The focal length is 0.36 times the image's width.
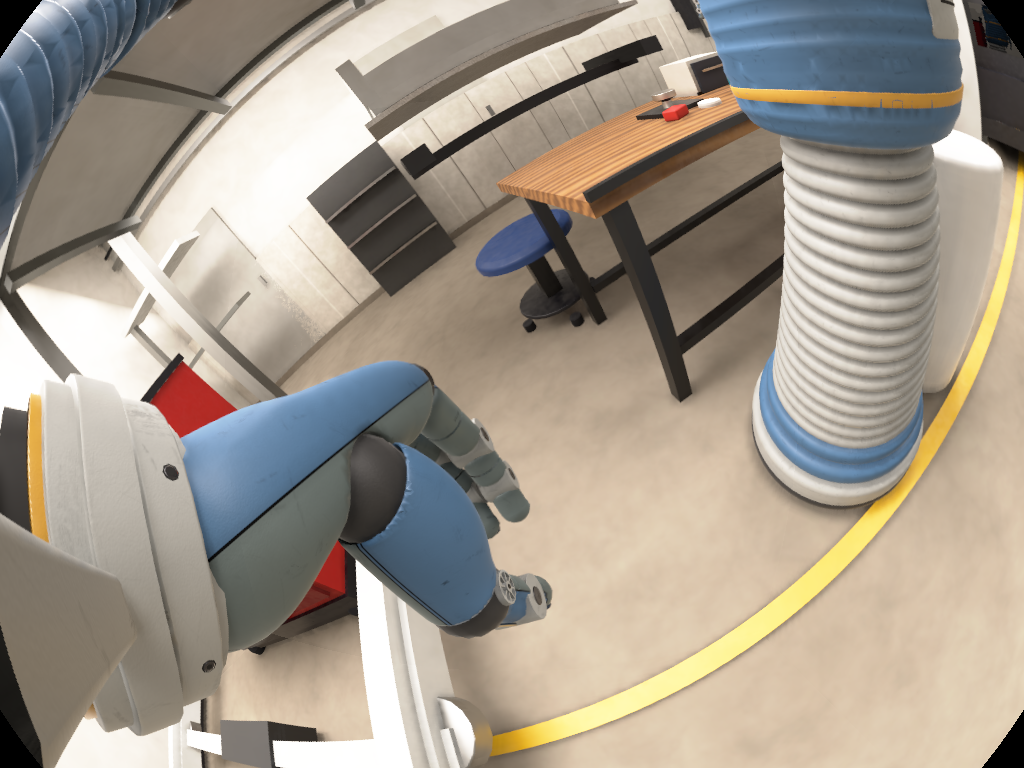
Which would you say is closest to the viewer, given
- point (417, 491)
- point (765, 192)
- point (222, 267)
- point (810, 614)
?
point (417, 491)

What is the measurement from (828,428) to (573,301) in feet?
4.558

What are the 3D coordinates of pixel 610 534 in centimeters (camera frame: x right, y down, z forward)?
(32.0, 48.9, 109.0)

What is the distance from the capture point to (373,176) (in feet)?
11.012

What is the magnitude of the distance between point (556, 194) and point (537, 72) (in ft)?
14.105

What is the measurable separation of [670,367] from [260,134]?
4.970 meters

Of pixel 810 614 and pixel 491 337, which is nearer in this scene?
pixel 810 614

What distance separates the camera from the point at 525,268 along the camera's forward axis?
8.843 feet

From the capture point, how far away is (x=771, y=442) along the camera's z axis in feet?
2.772

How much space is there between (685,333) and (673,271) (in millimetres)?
775

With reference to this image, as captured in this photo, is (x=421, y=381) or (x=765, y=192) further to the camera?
(x=765, y=192)

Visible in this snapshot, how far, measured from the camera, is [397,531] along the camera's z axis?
0.105 m

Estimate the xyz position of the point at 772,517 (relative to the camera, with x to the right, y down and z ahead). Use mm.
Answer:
(758, 389, 827)

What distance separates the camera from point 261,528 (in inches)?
2.46

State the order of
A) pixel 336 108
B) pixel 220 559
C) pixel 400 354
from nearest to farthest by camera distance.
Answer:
1. pixel 220 559
2. pixel 400 354
3. pixel 336 108

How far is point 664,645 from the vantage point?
766 millimetres

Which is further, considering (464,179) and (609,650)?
(464,179)

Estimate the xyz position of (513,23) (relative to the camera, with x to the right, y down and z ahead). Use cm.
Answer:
(1.1, -259.5, 172.0)

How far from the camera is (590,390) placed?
1.553 metres

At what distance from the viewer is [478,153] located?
3908 mm

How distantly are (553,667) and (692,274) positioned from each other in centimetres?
182.1

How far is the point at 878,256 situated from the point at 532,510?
4.204 feet

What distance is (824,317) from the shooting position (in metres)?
0.506
